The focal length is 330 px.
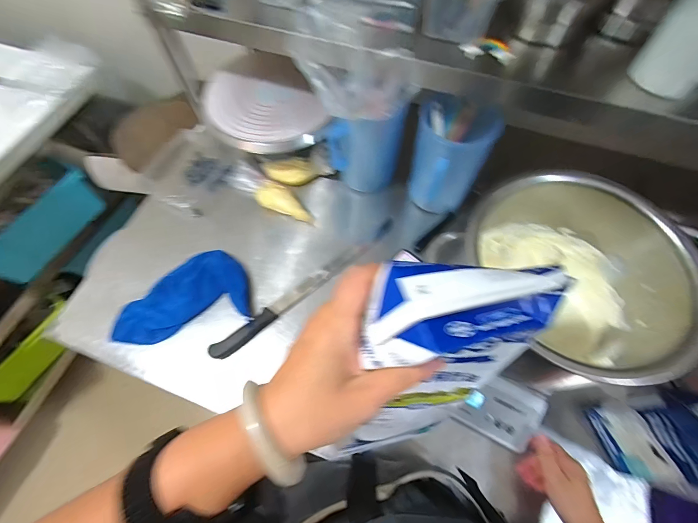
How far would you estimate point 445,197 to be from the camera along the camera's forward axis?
0.631m

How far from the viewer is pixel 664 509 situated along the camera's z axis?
0.461 m

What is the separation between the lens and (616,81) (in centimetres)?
45.7

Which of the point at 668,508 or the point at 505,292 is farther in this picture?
the point at 668,508

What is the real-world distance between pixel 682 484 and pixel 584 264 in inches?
11.96

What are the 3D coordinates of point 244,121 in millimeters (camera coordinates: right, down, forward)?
(-211, -285, 664)

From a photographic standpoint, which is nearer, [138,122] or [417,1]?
[417,1]

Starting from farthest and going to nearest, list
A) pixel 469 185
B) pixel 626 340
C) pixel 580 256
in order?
1. pixel 469 185
2. pixel 580 256
3. pixel 626 340

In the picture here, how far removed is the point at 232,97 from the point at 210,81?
0.056 meters

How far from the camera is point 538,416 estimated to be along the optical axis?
481 millimetres

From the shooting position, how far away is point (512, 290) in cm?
20.6

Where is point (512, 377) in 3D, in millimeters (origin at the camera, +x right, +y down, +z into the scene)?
(240, 170, 481)

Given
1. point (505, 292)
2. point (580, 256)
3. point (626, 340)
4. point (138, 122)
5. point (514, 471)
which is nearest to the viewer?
point (505, 292)

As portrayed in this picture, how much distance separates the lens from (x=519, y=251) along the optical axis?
0.461 m

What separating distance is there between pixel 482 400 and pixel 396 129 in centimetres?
47.1

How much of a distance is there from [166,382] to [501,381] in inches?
21.61

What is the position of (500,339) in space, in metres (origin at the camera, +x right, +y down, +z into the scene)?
(0.100, 0.052, 0.218)

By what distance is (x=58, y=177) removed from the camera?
977mm

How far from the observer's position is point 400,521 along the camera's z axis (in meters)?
0.265

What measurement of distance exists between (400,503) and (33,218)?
4.041 feet

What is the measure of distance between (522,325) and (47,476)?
69.06 inches

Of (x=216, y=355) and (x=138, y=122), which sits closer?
(x=216, y=355)

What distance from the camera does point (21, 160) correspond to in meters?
0.848
